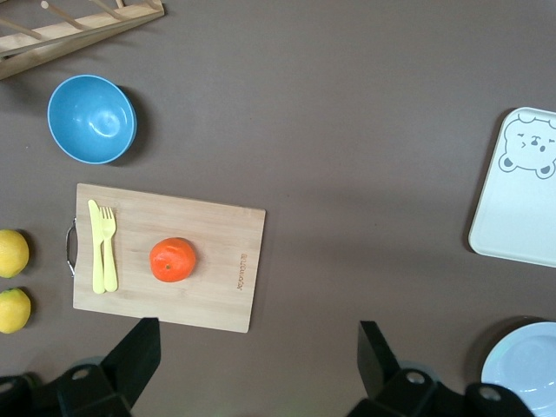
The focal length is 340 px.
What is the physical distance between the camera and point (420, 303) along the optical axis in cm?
64.2

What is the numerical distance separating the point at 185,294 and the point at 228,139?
292 mm

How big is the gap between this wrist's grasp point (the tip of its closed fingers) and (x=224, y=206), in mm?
438

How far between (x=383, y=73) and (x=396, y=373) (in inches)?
21.66

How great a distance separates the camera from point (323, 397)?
0.678 metres

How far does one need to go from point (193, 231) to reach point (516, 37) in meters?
0.636

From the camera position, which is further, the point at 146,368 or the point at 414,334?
the point at 414,334

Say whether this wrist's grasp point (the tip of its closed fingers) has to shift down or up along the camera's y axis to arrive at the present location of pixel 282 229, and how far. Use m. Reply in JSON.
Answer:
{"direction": "up", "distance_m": 0.030}

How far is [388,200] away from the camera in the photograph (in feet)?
1.981

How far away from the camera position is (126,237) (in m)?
0.598

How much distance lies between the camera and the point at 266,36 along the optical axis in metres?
0.549

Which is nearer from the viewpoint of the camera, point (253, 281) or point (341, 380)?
point (253, 281)

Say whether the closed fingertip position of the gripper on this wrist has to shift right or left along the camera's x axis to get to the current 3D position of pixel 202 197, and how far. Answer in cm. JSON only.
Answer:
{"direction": "left", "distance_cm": 12.8}

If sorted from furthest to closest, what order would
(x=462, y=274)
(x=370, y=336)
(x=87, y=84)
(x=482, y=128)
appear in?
(x=462, y=274)
(x=482, y=128)
(x=87, y=84)
(x=370, y=336)

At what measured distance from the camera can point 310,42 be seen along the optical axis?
55.1 centimetres

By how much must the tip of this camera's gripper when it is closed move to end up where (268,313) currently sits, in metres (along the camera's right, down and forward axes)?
(-0.014, 0.130, 0.478)

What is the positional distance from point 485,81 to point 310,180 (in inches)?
13.37

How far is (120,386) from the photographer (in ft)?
0.380

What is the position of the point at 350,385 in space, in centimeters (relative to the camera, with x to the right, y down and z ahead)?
(14.1, 34.9, 67.4)

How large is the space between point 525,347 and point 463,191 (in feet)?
1.121

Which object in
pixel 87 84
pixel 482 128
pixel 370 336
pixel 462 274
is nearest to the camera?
pixel 370 336

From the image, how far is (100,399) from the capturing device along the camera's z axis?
0.089 meters

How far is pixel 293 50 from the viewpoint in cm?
55.4

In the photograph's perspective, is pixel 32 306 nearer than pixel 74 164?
No

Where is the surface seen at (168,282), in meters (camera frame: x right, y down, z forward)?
(-0.205, 0.129, 0.615)

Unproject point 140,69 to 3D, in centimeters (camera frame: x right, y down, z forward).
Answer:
(-23.4, -23.7, 55.6)

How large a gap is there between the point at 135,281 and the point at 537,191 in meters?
0.745
